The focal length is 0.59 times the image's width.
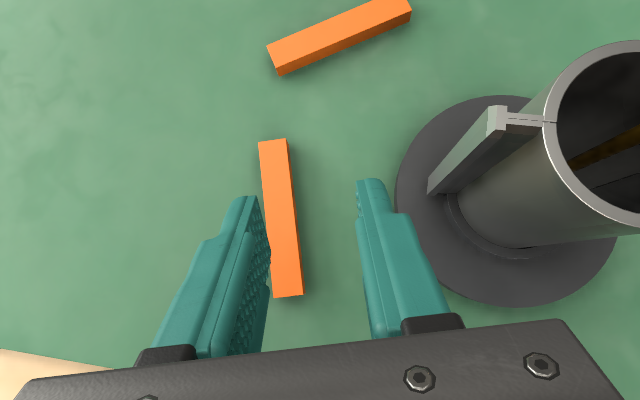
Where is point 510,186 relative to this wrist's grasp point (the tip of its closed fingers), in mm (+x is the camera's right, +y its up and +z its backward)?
(71, 12, 18)

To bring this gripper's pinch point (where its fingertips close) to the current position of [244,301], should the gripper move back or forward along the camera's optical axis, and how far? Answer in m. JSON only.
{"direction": "back", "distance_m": 0.043}

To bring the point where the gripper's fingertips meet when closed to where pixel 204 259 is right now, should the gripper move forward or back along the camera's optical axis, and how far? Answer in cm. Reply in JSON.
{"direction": "back", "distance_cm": 4.1}

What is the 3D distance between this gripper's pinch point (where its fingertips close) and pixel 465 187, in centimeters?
8.0

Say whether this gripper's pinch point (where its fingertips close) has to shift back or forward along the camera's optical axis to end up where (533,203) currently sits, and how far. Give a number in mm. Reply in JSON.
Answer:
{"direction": "back", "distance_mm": 27}

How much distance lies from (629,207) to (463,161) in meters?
0.062

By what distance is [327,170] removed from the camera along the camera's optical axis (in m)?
0.229

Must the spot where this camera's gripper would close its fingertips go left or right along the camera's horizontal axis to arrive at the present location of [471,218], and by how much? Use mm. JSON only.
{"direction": "right", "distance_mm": 77}

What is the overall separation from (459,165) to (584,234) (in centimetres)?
4.6

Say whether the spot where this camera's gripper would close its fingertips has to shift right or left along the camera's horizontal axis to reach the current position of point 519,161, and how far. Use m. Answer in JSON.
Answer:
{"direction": "right", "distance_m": 0.069}

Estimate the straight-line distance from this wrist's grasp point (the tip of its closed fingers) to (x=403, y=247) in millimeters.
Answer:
57

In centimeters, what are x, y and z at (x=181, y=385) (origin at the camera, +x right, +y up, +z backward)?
(-2.3, -3.0, -6.3)

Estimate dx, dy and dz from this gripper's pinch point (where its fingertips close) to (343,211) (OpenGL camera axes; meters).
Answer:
(0.017, 0.000, -0.071)

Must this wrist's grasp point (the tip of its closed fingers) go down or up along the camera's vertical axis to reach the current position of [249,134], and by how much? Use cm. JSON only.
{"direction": "up", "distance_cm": 4.8}

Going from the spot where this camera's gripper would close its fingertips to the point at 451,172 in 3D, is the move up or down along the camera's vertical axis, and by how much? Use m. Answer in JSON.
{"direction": "up", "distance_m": 0.018}

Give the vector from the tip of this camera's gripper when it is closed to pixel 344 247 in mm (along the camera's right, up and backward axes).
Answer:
(18, -20, -67)

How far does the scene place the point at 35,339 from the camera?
226 millimetres

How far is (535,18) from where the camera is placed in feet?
0.773

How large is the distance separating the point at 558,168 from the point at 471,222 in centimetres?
8.6

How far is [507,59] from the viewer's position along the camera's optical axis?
0.232 m
